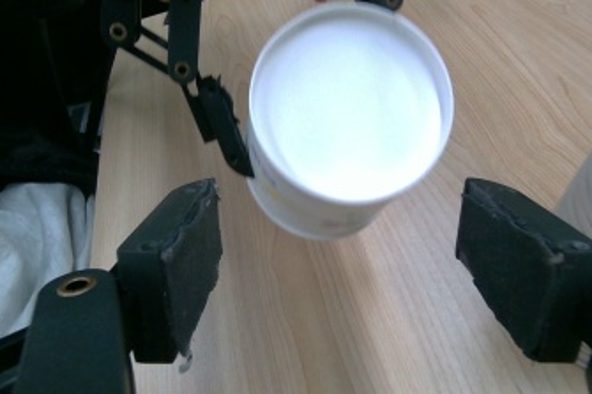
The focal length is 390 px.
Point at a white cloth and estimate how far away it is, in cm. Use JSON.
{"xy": [37, 241], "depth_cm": 24.5}
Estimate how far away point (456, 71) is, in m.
0.303
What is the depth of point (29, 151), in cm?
28.2
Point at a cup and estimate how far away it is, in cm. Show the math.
Location: (349, 128)
Opposite edges: (250, 121), (451, 121)
Size in pixels = 451 − 250 = 201 px
True size ≈ 5.6 cm
Depth = focal length × true size / size in pixels = 390 × 5.6 / 201 = 10.9 cm
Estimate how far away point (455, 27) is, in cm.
33.7
